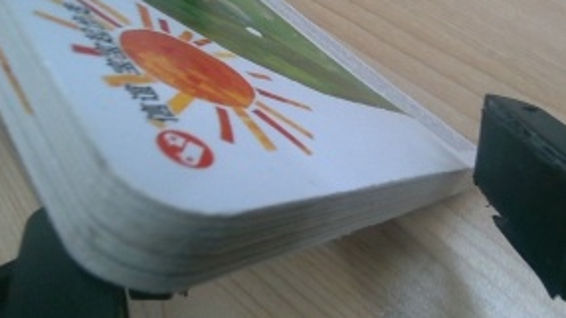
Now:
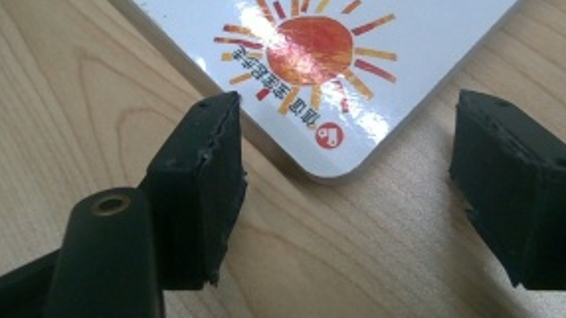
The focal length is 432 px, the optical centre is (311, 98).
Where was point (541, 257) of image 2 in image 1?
on the gripper
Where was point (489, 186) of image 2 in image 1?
on the gripper
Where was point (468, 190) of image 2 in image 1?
on the gripper
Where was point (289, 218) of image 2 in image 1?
out of view
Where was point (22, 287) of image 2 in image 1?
on the gripper
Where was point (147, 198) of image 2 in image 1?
on the gripper
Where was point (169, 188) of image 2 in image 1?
on the gripper
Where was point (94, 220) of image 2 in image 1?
on the gripper
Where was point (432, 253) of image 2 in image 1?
out of view
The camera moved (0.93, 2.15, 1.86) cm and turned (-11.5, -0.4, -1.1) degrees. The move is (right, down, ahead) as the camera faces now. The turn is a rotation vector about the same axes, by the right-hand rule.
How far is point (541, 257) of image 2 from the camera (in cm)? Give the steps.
Same point in image 1: it moves with the camera, so can't triangulate
Depth by eye ≈ 6.7 cm
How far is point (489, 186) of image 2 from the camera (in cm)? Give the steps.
Same point in image 1: it moves with the camera, so can't triangulate
Depth by eye ≈ 7.7 cm
